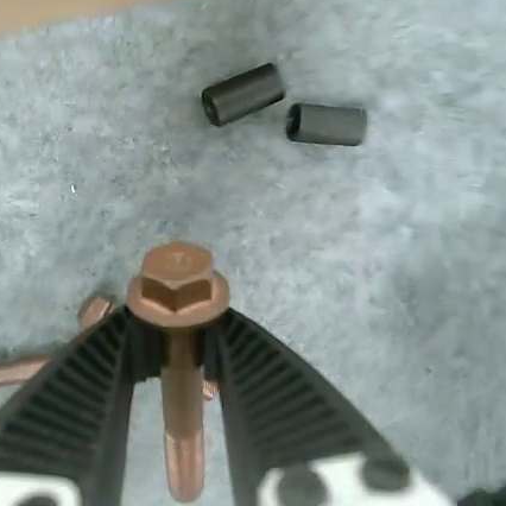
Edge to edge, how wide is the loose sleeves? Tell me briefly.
Probably around 1.8 cm.
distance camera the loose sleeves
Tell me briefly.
Roughly 23.8 cm from the viewpoint.
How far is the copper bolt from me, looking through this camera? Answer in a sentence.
I'd estimate 10.9 cm.
